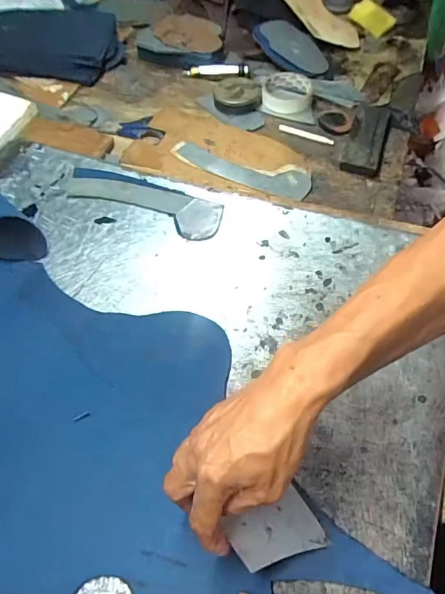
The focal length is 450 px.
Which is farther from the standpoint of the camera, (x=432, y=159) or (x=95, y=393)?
(x=432, y=159)

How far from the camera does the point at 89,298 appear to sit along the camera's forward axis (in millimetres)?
516

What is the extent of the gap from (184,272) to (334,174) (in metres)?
0.28

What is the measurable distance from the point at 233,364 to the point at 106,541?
0.20 metres

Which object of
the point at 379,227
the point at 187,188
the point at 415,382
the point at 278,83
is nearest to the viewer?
the point at 415,382

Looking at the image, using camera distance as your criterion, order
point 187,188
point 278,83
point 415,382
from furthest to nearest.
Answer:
point 278,83 → point 187,188 → point 415,382

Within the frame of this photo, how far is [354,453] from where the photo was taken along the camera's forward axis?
16.06 inches

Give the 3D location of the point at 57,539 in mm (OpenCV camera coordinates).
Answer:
(-140, 205, 378)

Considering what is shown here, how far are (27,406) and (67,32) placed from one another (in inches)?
28.69

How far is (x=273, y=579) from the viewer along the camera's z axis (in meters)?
0.36

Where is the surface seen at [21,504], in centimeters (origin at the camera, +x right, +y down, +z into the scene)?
(-17.6, 18.2, 39.2)

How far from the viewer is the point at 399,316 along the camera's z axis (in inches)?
11.84

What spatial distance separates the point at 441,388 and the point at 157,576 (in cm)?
30.5

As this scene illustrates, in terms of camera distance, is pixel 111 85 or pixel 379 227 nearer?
pixel 379 227

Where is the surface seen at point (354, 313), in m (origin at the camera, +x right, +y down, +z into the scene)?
(0.093, 0.012, 0.314)

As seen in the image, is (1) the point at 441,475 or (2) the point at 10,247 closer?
(1) the point at 441,475

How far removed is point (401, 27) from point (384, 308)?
84.3 centimetres

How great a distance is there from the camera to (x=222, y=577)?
35.6cm

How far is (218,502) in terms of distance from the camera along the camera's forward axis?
0.31 metres

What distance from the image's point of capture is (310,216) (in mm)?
563

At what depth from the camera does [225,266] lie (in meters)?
0.53

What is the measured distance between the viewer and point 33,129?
0.68 metres

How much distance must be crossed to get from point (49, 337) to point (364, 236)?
0.38m
